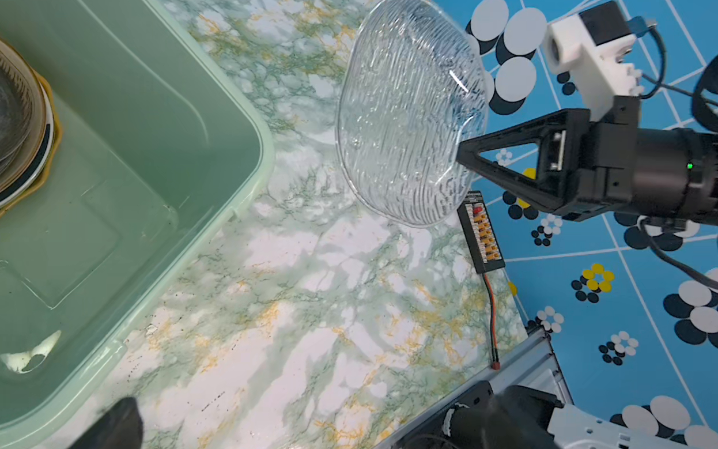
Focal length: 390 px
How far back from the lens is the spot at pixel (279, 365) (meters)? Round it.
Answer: Approx. 0.46 m
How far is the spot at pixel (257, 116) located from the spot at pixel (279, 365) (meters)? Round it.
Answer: Approx. 0.29 m
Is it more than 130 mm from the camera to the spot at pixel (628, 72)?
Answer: Yep
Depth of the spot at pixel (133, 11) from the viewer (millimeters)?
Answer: Approx. 262 mm
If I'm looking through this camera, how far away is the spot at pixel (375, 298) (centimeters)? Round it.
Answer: Approx. 59 cm
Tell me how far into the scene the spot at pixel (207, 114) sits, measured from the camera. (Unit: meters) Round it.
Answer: Approx. 0.30 m
